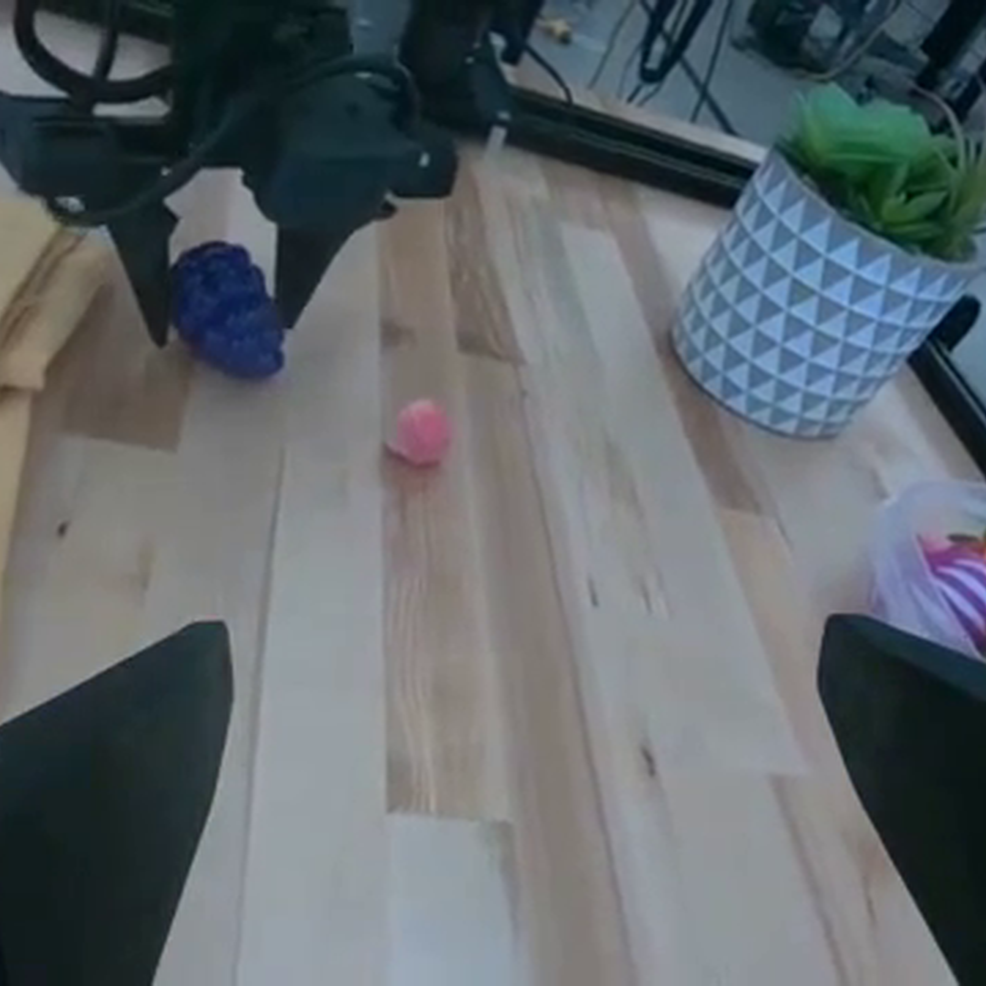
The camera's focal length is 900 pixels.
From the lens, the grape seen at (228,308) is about 15.1 in away.
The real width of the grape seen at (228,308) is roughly 1.7 in.
